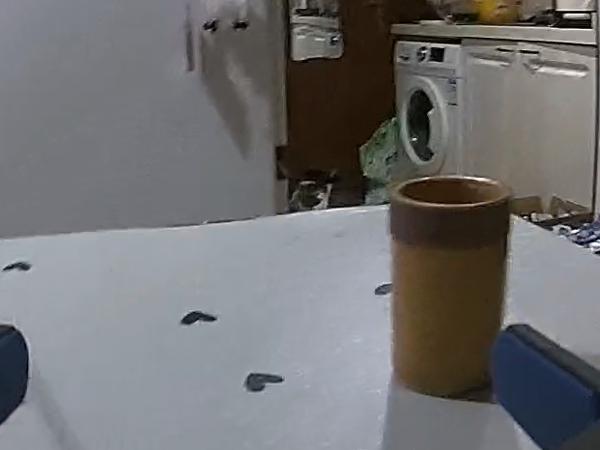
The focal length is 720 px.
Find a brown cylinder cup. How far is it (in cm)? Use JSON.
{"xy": [450, 285], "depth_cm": 39.0}
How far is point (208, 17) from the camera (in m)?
1.32
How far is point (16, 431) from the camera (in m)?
0.38
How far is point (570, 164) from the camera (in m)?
2.15
